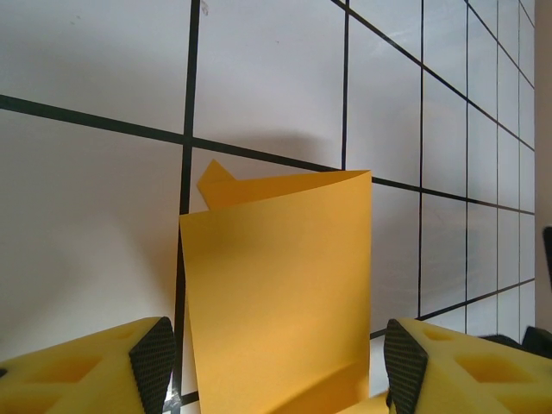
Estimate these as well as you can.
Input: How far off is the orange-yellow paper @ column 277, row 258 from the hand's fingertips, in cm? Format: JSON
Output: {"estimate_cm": 4.1}
